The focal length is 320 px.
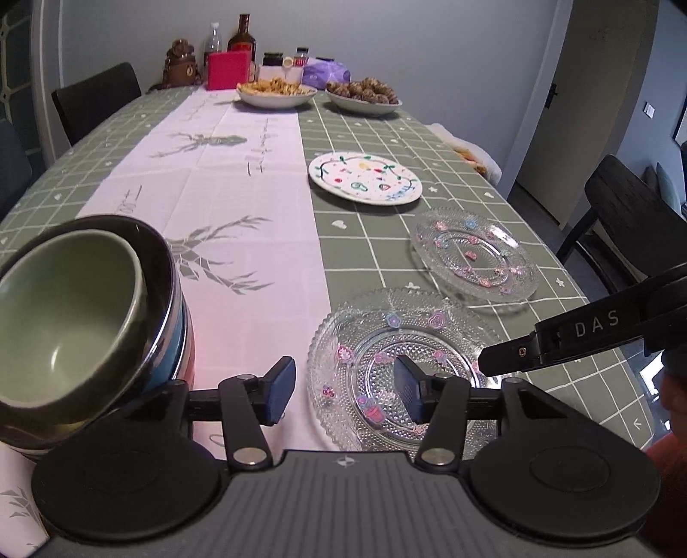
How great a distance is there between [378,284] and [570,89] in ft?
9.37

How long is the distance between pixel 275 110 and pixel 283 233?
0.47 meters

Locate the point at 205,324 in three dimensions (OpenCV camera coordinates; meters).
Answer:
(-0.100, 0.027, 0.214)

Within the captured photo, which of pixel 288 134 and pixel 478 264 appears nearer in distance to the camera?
pixel 478 264

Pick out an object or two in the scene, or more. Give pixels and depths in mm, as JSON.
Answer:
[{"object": "green checked tablecloth", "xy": [422, 150], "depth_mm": 542}, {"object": "pink table runner", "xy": [223, 206], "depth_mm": 323}, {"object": "painted white plate", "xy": [365, 177], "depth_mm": 405}]

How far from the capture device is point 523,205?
7.453 feet

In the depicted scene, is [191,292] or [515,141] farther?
[515,141]

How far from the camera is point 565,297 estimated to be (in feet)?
0.99

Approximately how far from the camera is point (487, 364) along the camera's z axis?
6.50 inches

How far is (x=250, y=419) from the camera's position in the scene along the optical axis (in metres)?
0.08

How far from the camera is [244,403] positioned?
0.08 metres

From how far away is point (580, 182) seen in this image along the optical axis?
1882 millimetres

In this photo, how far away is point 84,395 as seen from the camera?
7.8 cm

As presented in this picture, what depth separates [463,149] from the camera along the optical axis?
1.01 m

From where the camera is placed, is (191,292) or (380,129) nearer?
(191,292)

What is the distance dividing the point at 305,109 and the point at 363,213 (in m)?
0.46

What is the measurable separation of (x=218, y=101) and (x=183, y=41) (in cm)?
39.8

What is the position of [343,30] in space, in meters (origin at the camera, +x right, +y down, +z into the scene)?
(-0.006, -0.909, 0.873)
